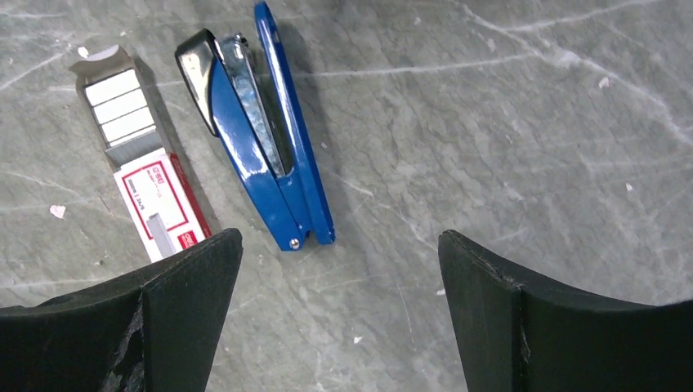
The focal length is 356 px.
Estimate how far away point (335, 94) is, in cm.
24.2
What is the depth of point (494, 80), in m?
0.247
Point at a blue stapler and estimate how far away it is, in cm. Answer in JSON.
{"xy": [254, 131], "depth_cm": 21.4}
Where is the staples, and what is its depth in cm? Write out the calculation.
Location: (118, 102)
Endpoints: (110, 164), (167, 139)
Size in pixels = sqrt((167 - 110)^2 + (164 - 139)^2) = 62 px
Real size: about 3.9 cm
Depth = focal length * real size / size in pixels = 356 * 3.9 / 62 = 22.4 cm
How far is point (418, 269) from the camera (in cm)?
24.5
